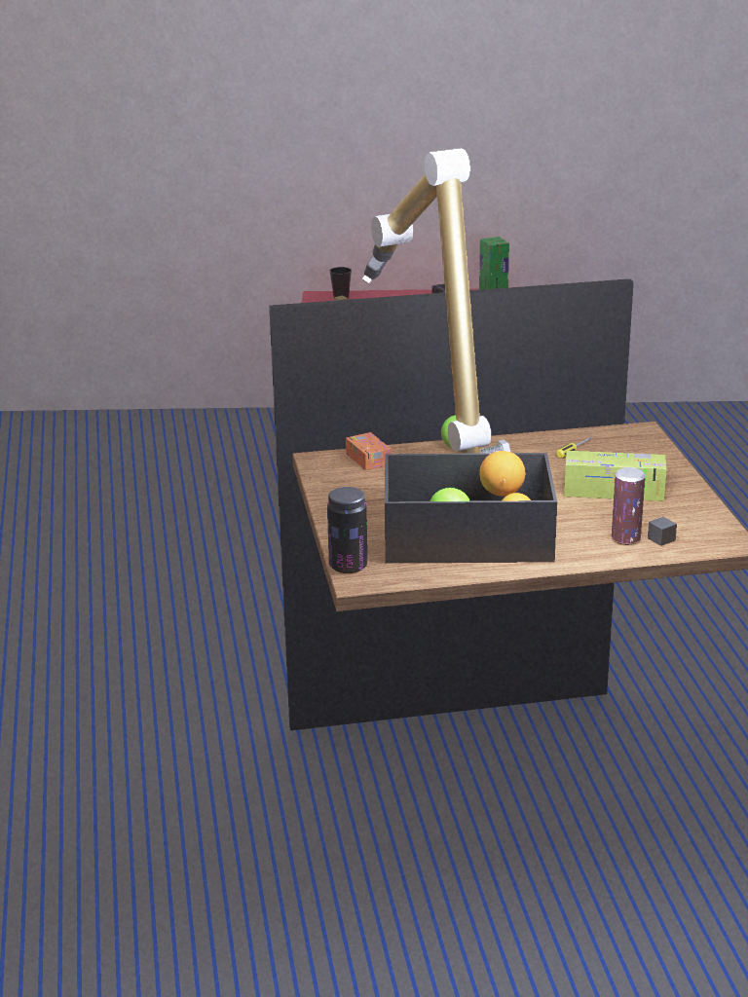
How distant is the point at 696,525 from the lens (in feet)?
9.282

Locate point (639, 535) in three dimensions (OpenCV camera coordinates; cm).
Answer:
(47.8, 6.8, 276.5)

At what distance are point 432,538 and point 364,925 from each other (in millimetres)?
902

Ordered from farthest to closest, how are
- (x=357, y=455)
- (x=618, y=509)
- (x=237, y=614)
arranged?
(x=237, y=614) → (x=357, y=455) → (x=618, y=509)

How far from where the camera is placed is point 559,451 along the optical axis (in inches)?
121.34

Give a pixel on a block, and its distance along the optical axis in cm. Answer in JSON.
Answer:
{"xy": [661, 531], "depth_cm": 274.6}

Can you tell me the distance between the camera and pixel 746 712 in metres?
3.748

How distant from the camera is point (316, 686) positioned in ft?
12.019

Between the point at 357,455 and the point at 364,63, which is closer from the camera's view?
the point at 357,455

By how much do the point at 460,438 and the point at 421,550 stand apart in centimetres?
27.1

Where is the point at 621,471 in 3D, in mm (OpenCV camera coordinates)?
(441, -48, 2730)

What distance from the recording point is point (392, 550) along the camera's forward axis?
2.707 m

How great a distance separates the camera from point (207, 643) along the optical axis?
13.339ft

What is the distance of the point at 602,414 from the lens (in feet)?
11.380

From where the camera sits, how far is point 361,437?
3108 mm

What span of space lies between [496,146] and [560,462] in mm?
2237

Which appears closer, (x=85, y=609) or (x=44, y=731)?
(x=44, y=731)

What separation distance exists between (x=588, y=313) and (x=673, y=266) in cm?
198.2
